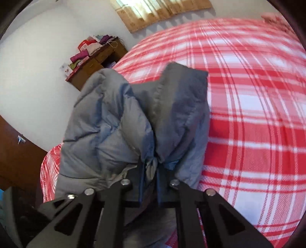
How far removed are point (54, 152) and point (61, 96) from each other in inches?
62.90

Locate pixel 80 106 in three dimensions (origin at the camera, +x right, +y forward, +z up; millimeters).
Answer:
(-91, 133, 32)

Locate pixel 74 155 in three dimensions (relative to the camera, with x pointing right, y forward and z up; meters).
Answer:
(-0.100, 0.131, -0.034)

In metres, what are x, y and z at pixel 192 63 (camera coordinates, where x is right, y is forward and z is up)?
(0.119, 0.273, 0.185)

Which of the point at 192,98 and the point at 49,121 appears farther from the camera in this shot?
the point at 49,121

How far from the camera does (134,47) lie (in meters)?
0.836

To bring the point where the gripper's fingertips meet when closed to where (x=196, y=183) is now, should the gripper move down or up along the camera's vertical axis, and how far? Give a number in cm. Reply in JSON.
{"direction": "down", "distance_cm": 2.4}

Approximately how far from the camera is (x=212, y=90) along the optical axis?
0.191 meters

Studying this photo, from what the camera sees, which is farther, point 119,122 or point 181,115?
point 119,122

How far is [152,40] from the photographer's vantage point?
0.687 metres

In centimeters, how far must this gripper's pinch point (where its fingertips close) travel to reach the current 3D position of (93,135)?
7.6

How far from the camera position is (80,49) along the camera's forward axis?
1.555 meters

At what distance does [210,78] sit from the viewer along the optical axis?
21.0cm

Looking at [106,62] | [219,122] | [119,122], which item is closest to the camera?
[119,122]

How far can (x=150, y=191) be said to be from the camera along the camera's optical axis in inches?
4.13

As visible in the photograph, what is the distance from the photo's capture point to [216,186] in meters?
0.113

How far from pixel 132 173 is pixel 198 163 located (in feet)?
0.241

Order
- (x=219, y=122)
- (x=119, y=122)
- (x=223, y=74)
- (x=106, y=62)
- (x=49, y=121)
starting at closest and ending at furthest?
(x=119, y=122), (x=219, y=122), (x=223, y=74), (x=49, y=121), (x=106, y=62)

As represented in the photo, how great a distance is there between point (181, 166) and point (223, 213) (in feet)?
0.223

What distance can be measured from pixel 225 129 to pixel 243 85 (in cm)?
10.9

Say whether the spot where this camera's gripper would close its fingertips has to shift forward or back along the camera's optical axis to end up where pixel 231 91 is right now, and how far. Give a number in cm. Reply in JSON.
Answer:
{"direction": "forward", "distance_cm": 3.9}

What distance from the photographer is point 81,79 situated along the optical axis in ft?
4.826

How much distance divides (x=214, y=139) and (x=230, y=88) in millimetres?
113

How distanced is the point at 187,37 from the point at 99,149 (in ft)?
2.063

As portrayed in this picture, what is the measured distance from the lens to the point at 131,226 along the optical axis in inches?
4.30

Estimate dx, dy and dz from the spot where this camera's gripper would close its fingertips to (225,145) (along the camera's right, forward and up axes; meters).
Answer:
(0.102, 0.004, 0.015)

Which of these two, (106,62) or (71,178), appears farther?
(106,62)
